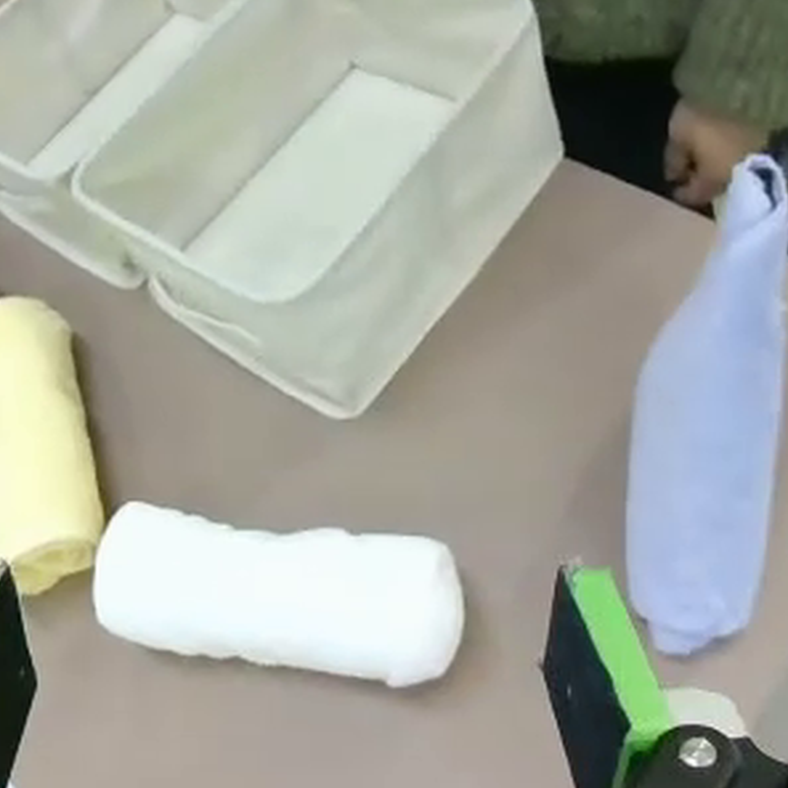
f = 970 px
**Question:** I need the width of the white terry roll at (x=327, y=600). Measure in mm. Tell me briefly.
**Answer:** About 77 mm, judging by the image.

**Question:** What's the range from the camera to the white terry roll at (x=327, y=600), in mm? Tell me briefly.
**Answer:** About 510 mm.

